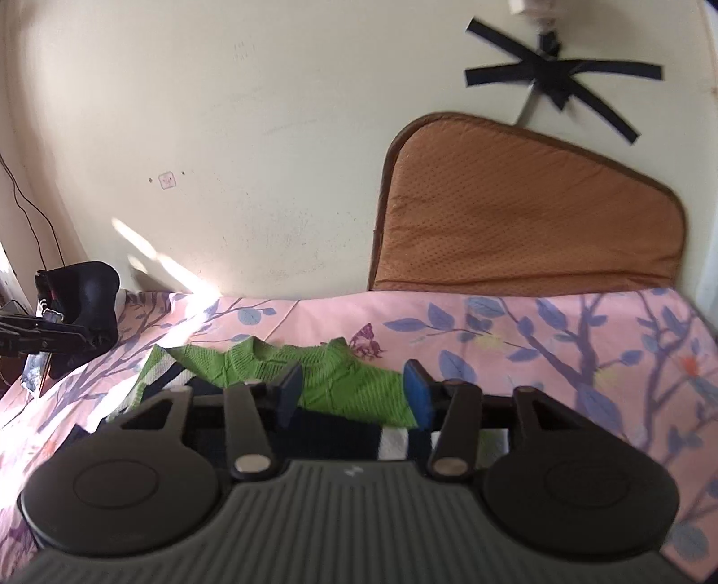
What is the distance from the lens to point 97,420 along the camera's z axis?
0.302 m

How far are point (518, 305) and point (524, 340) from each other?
0.180 feet

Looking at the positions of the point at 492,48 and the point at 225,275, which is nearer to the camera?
the point at 492,48

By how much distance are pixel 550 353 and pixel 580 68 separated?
0.898 feet

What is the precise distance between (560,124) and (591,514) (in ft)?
1.098

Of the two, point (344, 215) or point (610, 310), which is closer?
point (610, 310)

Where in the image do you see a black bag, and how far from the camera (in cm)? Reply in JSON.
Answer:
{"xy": [90, 292], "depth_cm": 46.0}

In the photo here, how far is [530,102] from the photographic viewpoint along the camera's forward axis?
0.250 m

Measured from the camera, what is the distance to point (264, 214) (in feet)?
1.335

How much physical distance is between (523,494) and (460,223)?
0.309m

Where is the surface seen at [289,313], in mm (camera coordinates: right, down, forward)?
(-83, 31, 435)

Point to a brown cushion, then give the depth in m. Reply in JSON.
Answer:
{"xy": [516, 216], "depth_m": 0.303}

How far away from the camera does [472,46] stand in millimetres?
237

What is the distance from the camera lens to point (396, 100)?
29.1 centimetres

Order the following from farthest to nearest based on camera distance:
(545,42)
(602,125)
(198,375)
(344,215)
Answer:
(344,215) → (198,375) → (602,125) → (545,42)

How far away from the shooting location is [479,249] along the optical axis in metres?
0.335

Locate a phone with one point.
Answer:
(36, 373)

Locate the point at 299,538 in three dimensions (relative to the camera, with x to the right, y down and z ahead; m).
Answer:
(-0.008, 0.037, 0.039)

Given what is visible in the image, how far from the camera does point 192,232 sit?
18.13 inches

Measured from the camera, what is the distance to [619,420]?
0.562 feet
